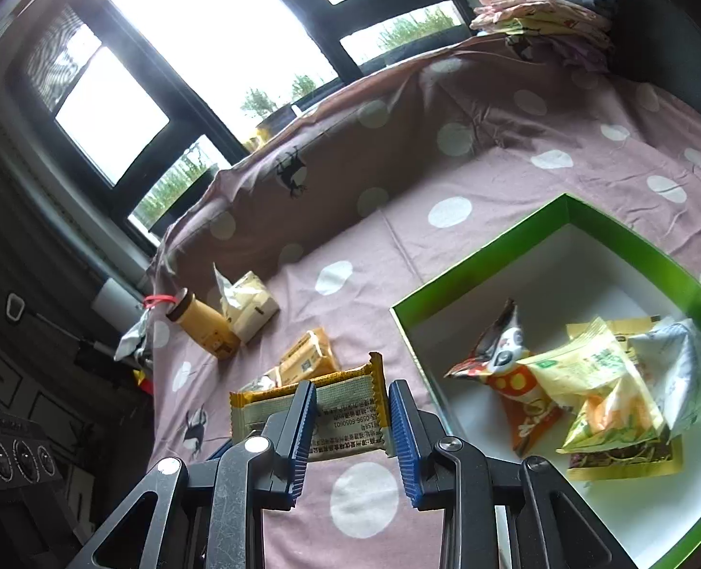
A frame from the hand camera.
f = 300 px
depth of point [101, 224]
Answer in inches. Answer: 39.8 inches.
Nearer to camera: point [436, 266], or point [380, 408]? Answer: The nearer one is point [380, 408].
Looking at this photo, what's the depth of point [576, 428] (inches)? Answer: It's roughly 4.1 inches from the lens.
What's the z-distance of point [363, 136] from the camera (inches)? Answer: Approximately 20.9 inches.
Where along the depth axis is point [106, 361], counting from the camera (inches)? Answer: The depth is 39.4 inches.
